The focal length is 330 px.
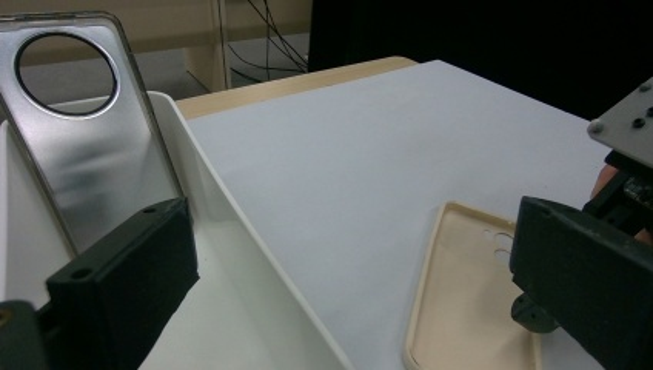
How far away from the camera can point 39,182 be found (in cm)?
21.0

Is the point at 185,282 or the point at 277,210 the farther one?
the point at 277,210

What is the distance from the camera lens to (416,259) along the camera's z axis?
0.277 meters

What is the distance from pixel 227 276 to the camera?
0.239 m

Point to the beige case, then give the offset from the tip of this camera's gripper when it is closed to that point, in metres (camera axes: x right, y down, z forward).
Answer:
(462,309), offset (0.091, 0.085, 0.132)

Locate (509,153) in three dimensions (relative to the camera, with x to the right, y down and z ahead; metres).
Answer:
(0.231, -0.039, 0.417)

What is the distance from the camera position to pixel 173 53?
2256 millimetres

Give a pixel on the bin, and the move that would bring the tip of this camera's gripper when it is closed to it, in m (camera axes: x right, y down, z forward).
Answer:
(231,232), offset (-0.063, 0.020, 0.076)

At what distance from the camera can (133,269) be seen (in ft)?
0.218

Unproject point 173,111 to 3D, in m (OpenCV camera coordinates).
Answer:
(-0.109, -0.052, 0.238)

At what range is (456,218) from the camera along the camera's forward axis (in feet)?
1.051

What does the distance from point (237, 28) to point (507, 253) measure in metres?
1.620

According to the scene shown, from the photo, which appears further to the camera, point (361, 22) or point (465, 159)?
point (361, 22)

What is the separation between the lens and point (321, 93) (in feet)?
1.634

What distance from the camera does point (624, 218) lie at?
0.619 feet

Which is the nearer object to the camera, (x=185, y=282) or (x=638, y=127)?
(x=185, y=282)

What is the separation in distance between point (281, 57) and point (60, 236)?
189.0 centimetres

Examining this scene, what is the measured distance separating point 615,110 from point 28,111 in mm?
324

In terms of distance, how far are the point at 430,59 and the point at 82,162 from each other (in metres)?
1.270
